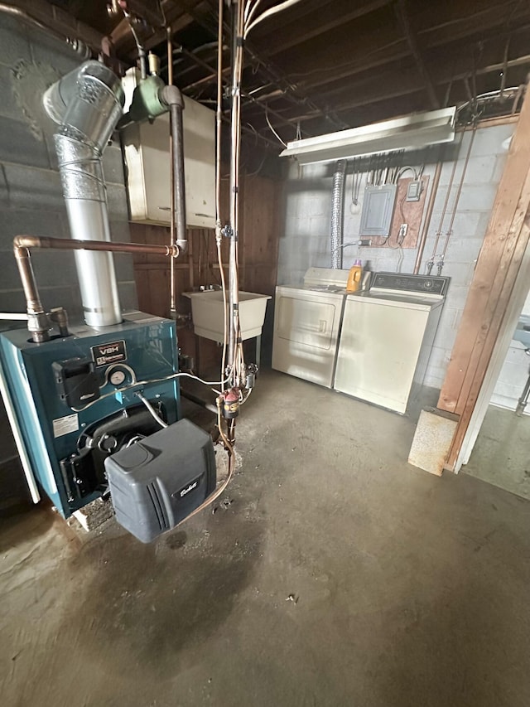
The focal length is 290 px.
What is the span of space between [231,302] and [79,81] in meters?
1.02

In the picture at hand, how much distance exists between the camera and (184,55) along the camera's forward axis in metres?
1.60

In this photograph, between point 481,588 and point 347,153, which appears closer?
point 481,588

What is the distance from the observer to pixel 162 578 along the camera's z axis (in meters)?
1.20

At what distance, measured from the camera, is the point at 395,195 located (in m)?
2.70

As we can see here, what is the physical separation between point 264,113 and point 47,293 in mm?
2107

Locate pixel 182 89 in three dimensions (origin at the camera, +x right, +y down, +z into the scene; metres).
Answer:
(-0.57, -1.82, 1.99)

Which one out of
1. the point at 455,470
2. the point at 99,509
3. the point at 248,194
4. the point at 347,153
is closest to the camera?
the point at 99,509

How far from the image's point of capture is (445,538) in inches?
55.4

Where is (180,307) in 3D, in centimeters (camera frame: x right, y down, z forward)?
(-78, -42, 264)

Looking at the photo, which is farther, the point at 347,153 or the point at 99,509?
the point at 347,153

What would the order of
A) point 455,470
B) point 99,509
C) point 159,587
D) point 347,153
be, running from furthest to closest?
point 347,153, point 455,470, point 99,509, point 159,587

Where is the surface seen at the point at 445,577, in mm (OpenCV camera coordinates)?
(776, 959, 1236)

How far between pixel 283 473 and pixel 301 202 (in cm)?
288

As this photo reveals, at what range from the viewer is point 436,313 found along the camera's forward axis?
8.46 feet

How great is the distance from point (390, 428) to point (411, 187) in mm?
2148

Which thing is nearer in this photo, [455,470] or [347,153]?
[455,470]

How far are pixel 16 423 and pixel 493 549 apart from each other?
2260 millimetres

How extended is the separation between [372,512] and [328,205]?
9.54ft

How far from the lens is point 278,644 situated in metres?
1.01

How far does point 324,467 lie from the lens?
6.02ft

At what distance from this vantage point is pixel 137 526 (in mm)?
1023

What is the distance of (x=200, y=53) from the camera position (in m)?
1.63
